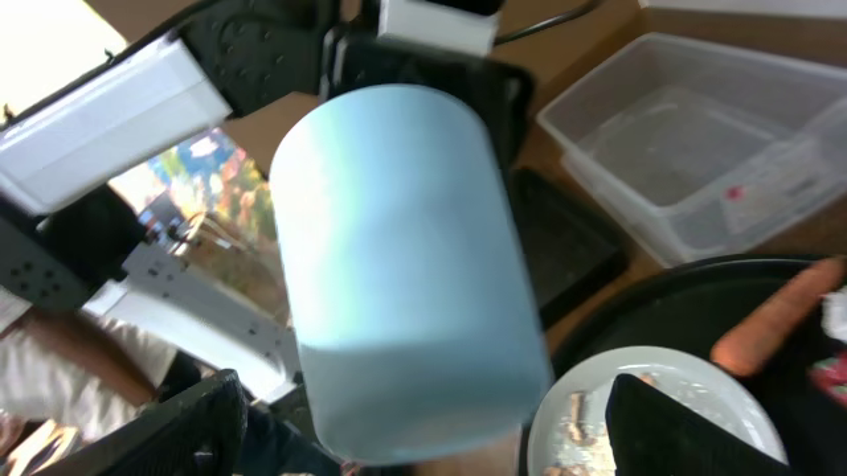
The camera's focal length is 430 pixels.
Q1. What is the longest dimension of the carrot? In inches, please. Round it.
A1. Around 5 inches.

